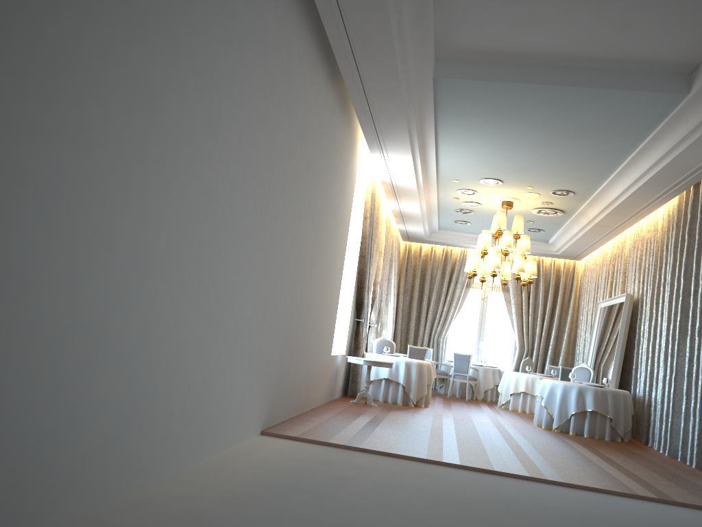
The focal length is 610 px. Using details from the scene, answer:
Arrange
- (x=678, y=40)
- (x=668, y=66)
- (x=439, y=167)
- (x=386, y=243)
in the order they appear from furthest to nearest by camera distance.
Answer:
(x=386, y=243) → (x=439, y=167) → (x=668, y=66) → (x=678, y=40)

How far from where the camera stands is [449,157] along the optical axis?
33.9ft

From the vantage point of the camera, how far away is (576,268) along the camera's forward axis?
16.9 m

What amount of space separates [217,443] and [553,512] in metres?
2.72

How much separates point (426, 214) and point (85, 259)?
453 inches

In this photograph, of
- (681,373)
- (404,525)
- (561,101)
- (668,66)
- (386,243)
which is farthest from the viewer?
(386,243)

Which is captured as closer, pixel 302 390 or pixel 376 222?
pixel 302 390

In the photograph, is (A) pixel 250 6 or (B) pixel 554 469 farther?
(B) pixel 554 469

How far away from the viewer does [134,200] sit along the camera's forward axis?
3.31 meters

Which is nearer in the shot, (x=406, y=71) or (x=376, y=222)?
(x=406, y=71)

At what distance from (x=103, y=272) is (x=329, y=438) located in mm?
3877

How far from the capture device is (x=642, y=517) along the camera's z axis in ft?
16.2

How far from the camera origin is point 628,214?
11350 millimetres

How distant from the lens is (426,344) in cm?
1702

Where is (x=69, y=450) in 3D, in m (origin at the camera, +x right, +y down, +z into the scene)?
(-1.38, 0.92, 2.99)

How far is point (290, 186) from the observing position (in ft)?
20.6

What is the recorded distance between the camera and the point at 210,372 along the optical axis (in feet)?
15.4

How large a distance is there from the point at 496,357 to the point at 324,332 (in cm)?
1590

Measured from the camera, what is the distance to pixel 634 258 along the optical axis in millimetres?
12008

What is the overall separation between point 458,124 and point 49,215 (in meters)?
7.02

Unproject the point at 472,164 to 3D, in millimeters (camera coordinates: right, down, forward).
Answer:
(2105, -1713, 10514)

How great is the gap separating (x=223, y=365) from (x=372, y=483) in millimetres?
1523

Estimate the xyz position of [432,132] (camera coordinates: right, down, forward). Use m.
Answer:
(1.23, -1.96, 9.12)
